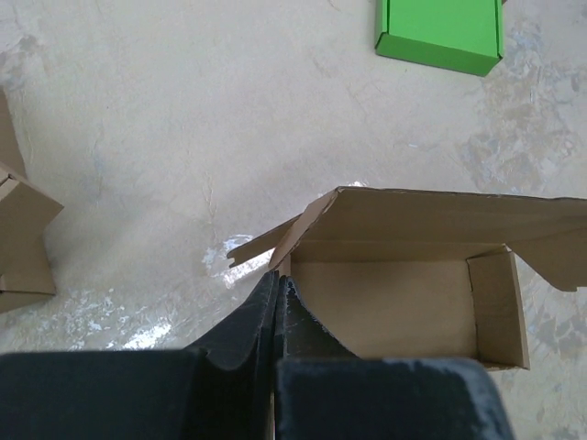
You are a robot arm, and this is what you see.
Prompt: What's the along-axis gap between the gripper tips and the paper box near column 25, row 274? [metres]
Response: Approximately 0.050 m.

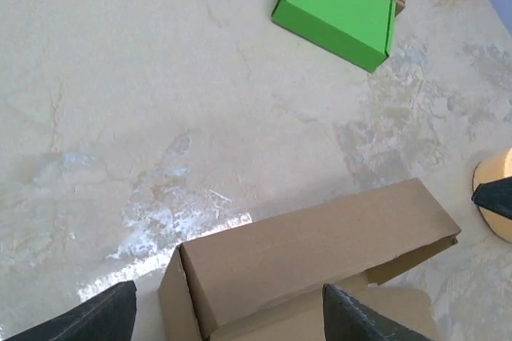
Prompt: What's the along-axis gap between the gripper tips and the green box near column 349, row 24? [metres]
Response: Approximately 0.328 m.

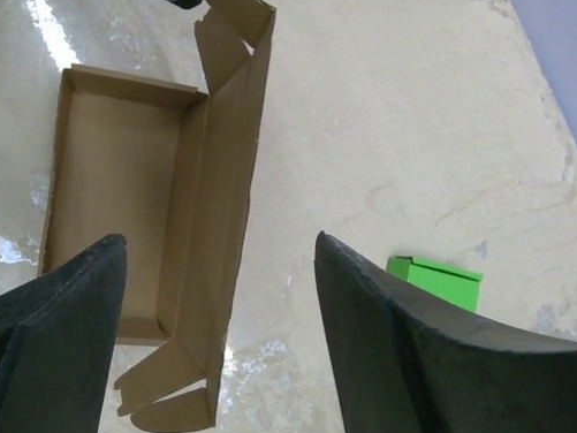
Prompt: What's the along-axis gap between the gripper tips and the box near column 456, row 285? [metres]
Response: Approximately 0.114 m.

